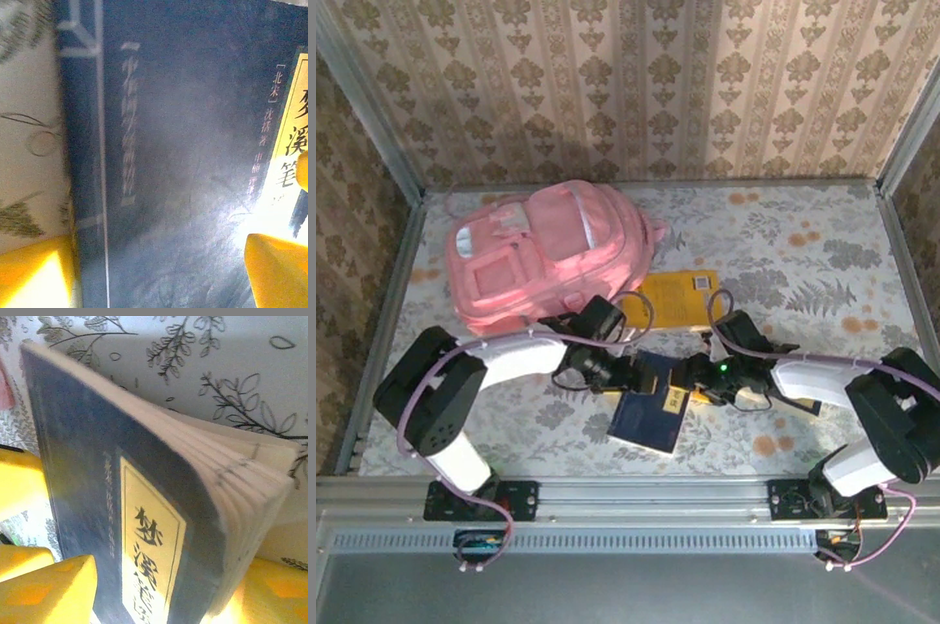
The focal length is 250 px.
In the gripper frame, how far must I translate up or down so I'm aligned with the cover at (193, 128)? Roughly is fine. Up by 42 mm
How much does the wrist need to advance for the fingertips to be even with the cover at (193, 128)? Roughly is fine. 14 mm
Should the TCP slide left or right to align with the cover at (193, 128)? Right
